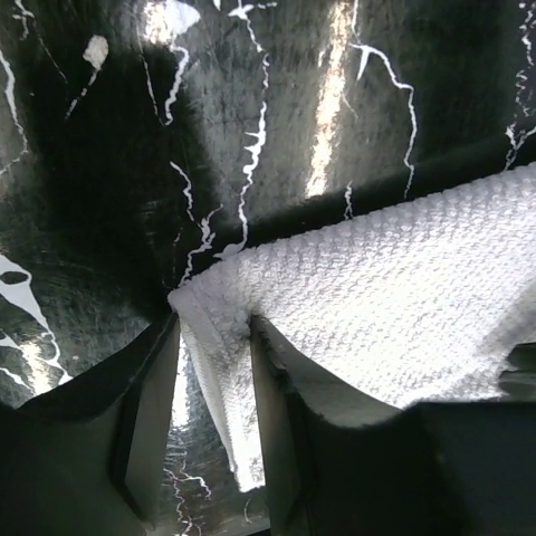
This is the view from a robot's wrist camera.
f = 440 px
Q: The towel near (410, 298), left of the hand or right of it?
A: right
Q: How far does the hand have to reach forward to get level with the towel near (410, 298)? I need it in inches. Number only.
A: 0.7
